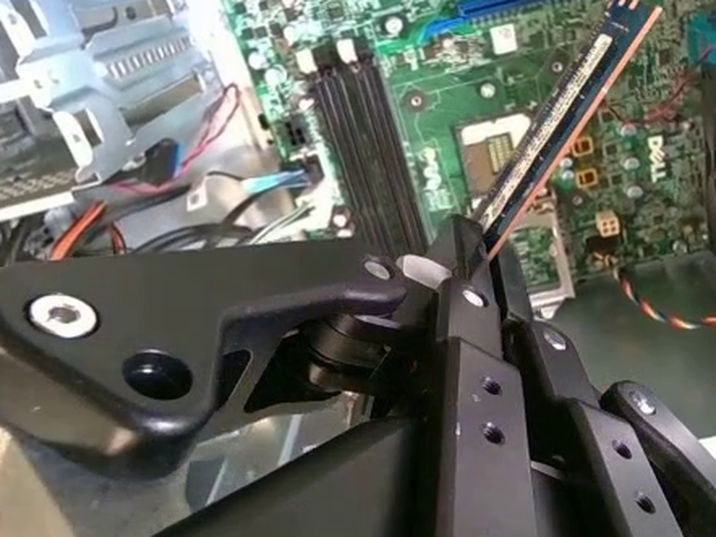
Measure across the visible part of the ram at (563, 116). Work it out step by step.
True size ≈ 6.1 cm
Opposite edges: (484, 240), (639, 1)
Size in pixels = √((639 − 484)² + (240 − 1)²) = 285 px
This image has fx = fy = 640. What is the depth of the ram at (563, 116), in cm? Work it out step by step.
Depth = focal length × true size / size in pixels = 640 × 6.1 / 285 = 13.7 cm
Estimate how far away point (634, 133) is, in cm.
33.9
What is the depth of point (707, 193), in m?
0.310
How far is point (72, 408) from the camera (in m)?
0.062
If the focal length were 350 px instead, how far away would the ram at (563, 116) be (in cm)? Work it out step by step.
Depth = focal length × true size / size in pixels = 350 × 6.1 / 285 = 7.5 cm
